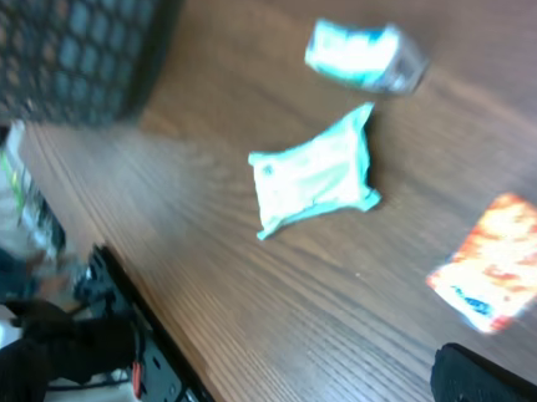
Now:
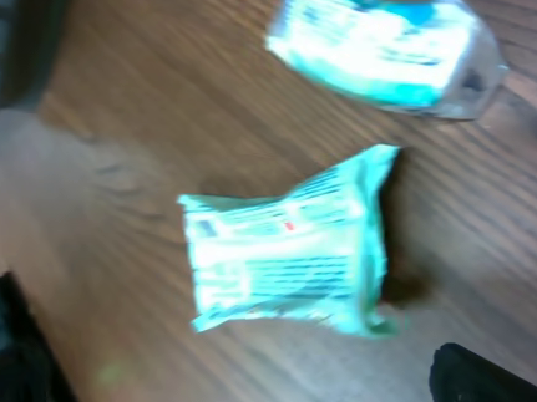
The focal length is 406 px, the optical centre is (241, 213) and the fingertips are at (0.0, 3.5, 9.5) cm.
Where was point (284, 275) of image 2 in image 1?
[315, 183]
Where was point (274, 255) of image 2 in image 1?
[308, 174]
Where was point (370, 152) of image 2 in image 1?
[357, 109]
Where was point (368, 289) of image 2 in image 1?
[360, 176]
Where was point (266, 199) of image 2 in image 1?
[302, 143]
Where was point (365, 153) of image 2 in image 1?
[355, 110]
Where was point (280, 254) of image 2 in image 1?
[311, 172]
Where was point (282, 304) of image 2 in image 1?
[314, 197]
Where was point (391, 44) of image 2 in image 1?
[363, 50]
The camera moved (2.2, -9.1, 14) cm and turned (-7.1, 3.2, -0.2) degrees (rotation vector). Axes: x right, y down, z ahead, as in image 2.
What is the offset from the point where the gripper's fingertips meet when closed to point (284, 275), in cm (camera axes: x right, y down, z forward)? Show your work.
Same point in image 1: (315, 183)
Lens distortion: small
Corrected for the turn = (315, 183) rotated by (7.1, -3.2, 0.2) degrees = (293, 132)
Parallax in y = 132 - 275 = -143 px
Pixels from centre = 132 - 213 = -81 px
Depth = (focal length * move down - pixels from centre * move ahead) / parallax = (406 * (-9.1) - (-81) * 14) / (-143) = (-3694.6 - (-1134)) / (-143) = -2560.6 / (-143) = 17.9 cm
Right of the camera = (x - centre x) * depth / focal length = (284 - 241) * 17.9 / 406 = 1.9 cm
Down from the camera = (y - centre y) * depth / focal length = (275 - 213) * 17.9 / 406 = 2.7 cm
From the fingertips = (right, down, depth) - fingertips = (1.9, 2.7, 17.9) - (0.0, 3.5, 9.5) = (1.9, -0.8, 8.4) cm
Would closing now pinch that exact spot? no
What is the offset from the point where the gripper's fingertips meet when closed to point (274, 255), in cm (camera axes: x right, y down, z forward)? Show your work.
Same point in image 1: (308, 174)
Lens distortion: small
Corrected for the turn = (308, 174) rotated by (7.1, -3.2, 0.2) degrees = (286, 123)
Parallax in y = 123 - 255 = -132 px
Pixels from centre = 123 - 213 = -90 px
Depth = (focal length * move down - pixels from centre * move ahead) / parallax = (406 * (-9.1) - (-90) * 14) / (-132) = (-3694.6 - (-1260)) / (-132) = -2434.6 / (-132) = 18.4 cm
Right of the camera = (x - centre x) * depth / focal length = (274 - 241) * 18.4 / 406 = 1.5 cm
Down from the camera = (y - centre y) * depth / focal length = (255 - 213) * 18.4 / 406 = 1.9 cm
From the fingertips = (right, down, depth) - fingertips = (1.5, 1.9, 18.4) - (0.0, 3.5, 9.5) = (1.5, -1.6, 8.9) cm
Would closing now pinch that exact spot? no
